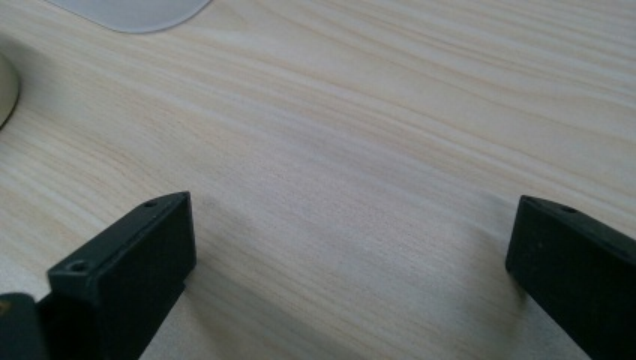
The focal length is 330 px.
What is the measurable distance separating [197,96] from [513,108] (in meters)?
0.121

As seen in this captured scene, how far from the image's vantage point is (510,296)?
0.303ft

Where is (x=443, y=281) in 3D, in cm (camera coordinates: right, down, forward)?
(3.7, 2.9, 9.4)

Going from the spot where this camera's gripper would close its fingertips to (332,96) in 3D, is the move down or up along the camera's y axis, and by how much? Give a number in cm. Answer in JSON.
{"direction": "up", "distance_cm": 4.0}

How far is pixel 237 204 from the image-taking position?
10.4 cm

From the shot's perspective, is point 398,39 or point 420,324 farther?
point 398,39

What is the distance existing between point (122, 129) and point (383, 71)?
102 millimetres

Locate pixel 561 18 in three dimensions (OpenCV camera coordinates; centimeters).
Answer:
(11.2, -7.4, 14.7)

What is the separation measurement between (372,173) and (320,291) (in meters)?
0.042

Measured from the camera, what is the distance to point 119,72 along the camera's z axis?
130 mm

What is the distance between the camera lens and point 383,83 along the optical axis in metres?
0.128

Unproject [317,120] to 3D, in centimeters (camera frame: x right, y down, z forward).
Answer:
(0.0, -2.2, 12.0)

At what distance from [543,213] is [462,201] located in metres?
0.032

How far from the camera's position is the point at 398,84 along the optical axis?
12.8 cm

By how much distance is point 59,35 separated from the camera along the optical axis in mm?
139

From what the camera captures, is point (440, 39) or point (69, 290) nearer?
point (69, 290)

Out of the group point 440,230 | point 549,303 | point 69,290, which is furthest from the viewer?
point 440,230

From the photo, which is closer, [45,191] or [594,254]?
[594,254]

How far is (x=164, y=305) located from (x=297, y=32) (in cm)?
11.8

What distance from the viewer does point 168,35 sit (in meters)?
0.140

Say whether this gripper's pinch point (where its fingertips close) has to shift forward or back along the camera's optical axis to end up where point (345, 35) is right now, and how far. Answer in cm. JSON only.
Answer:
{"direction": "forward", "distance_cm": 2.8}

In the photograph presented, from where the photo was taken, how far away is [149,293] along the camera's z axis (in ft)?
0.216

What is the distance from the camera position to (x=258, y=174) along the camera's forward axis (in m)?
0.109

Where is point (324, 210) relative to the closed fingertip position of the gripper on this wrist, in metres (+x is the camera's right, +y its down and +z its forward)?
(-0.006, 0.001, -0.009)

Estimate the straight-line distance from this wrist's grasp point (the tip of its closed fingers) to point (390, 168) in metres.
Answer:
0.020

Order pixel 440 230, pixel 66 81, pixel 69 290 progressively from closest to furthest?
pixel 69 290
pixel 440 230
pixel 66 81

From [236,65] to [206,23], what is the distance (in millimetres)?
30
